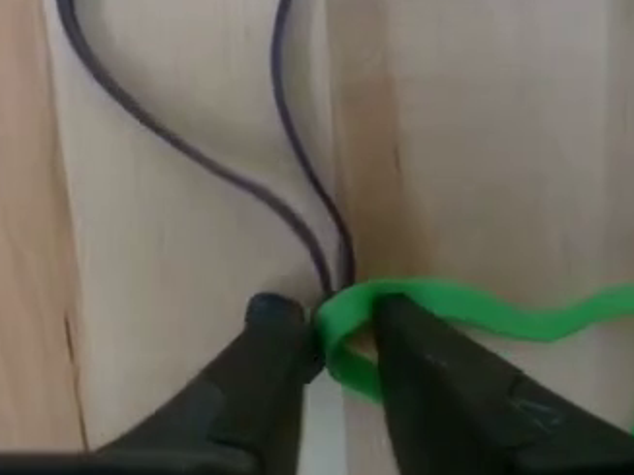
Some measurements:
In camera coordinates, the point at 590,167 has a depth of 4.4 inches.
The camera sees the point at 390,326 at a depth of 3.7 inches.
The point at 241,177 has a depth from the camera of 4.1 inches.
